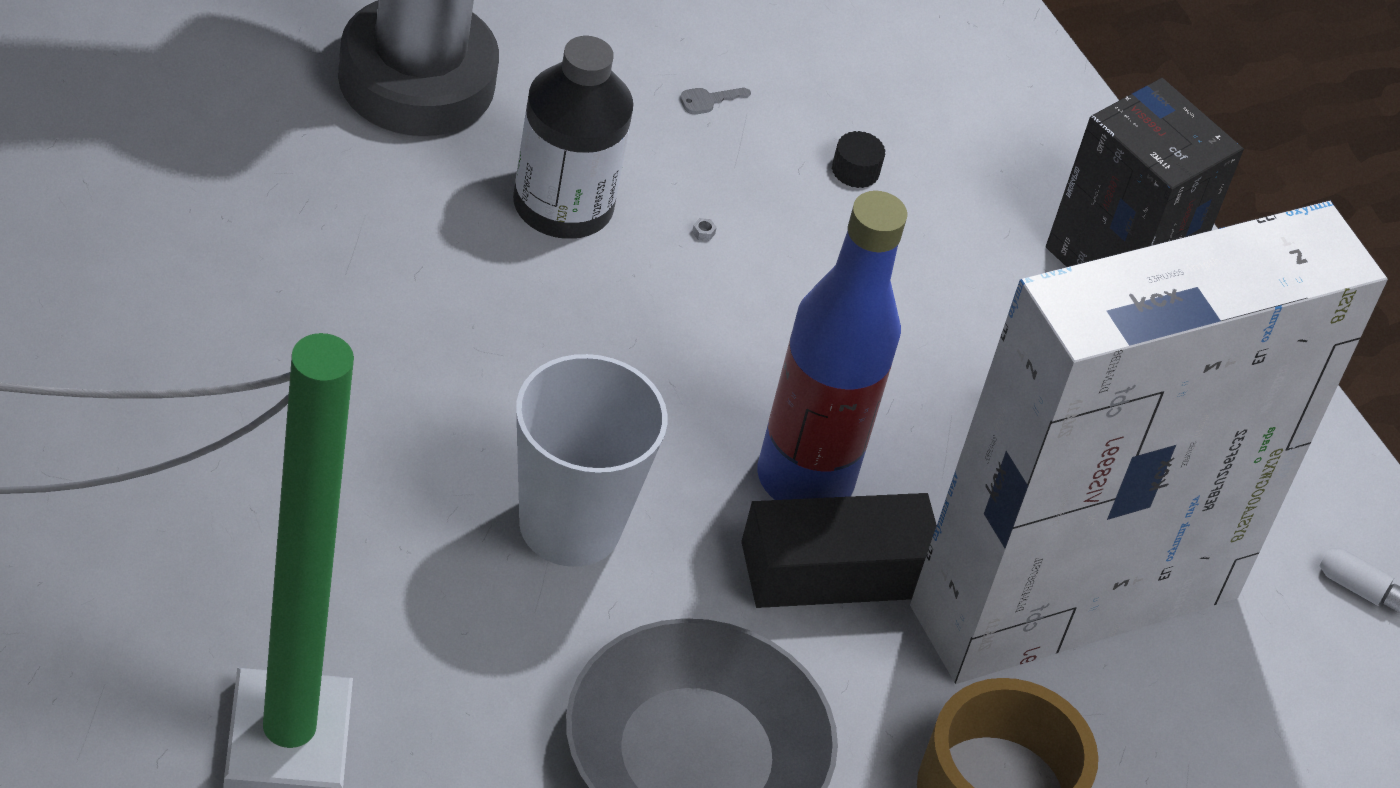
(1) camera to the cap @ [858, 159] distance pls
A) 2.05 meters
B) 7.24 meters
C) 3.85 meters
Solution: A
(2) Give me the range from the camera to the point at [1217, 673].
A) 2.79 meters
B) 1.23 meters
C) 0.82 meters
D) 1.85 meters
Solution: D
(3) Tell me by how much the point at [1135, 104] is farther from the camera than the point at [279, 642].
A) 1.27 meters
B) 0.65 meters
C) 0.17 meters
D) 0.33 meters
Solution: D
